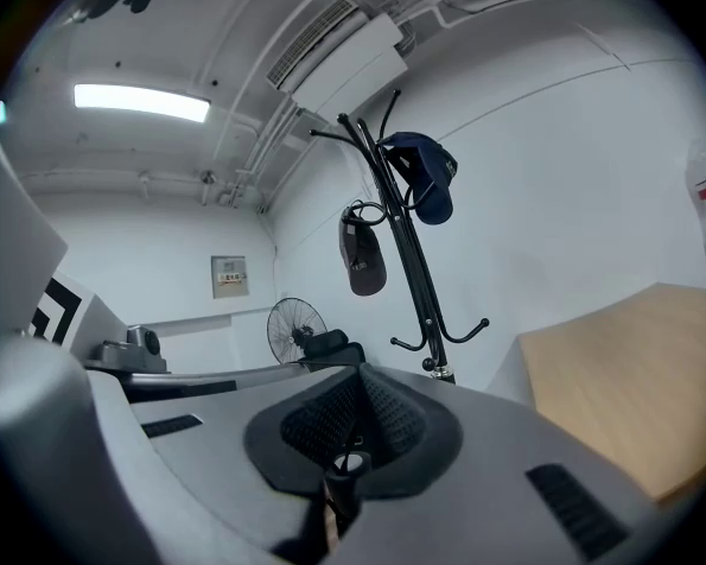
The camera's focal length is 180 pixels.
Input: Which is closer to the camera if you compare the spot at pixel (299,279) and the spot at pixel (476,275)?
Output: spot at pixel (476,275)
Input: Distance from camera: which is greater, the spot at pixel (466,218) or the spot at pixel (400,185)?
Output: spot at pixel (400,185)
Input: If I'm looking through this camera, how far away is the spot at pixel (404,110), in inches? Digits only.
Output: 47.0
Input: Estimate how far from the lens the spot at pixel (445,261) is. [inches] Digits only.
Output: 45.1
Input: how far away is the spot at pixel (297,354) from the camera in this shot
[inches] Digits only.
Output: 68.9
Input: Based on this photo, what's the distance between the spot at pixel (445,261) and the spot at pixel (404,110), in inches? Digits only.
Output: 55.0
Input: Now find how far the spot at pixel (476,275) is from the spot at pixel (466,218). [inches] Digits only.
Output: 14.9
